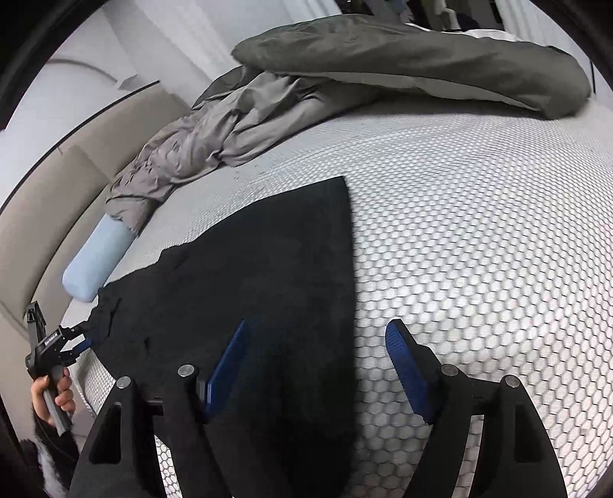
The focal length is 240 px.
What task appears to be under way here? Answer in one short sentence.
A dark cloth is being spread out or folded on a bed.
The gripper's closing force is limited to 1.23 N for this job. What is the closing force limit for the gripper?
1.23 N
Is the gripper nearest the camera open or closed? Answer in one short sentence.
The gripper is open.
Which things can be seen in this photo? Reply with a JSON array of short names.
["bed", "dark cloth", "grey bedding", "light blue pillow", "padded headboard", "gripper fingers", "hand holding a black device"]
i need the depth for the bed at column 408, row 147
29.1 cm
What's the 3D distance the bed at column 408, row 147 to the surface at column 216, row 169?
60.2 cm
